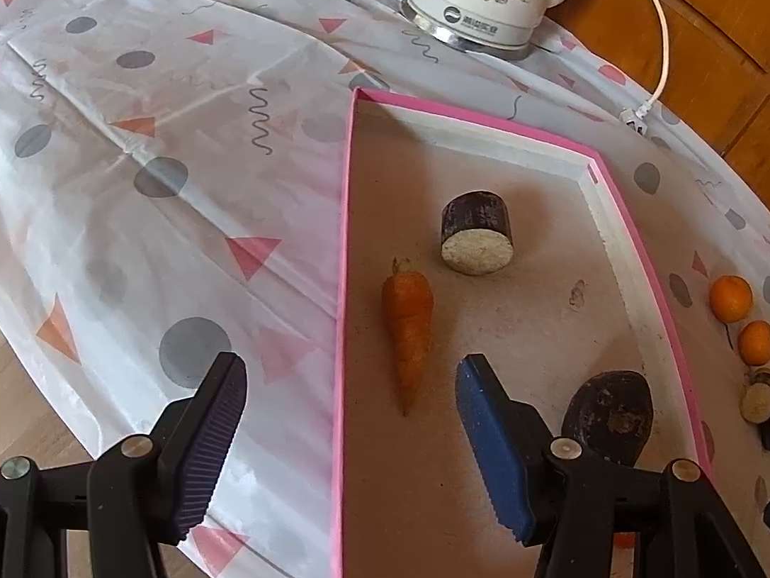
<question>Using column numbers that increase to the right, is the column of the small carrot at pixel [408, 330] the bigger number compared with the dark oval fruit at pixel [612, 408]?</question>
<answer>no</answer>
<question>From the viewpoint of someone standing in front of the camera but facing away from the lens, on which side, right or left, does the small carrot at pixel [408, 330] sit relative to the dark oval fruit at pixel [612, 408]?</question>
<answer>left</answer>
